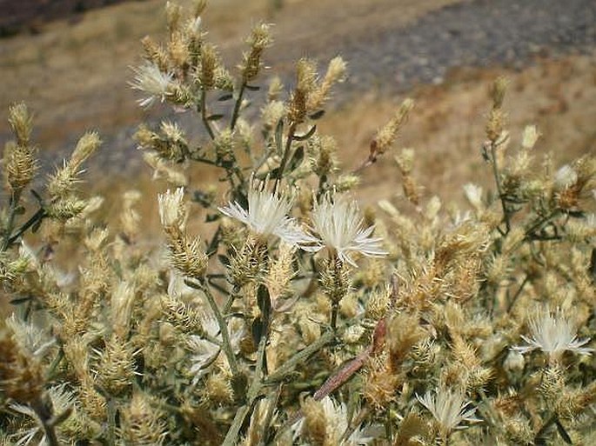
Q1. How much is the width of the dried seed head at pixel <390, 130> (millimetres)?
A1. 4

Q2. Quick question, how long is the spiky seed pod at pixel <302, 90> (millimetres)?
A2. 14

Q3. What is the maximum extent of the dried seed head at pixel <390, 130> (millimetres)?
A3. 19

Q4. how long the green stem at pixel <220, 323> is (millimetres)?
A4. 19

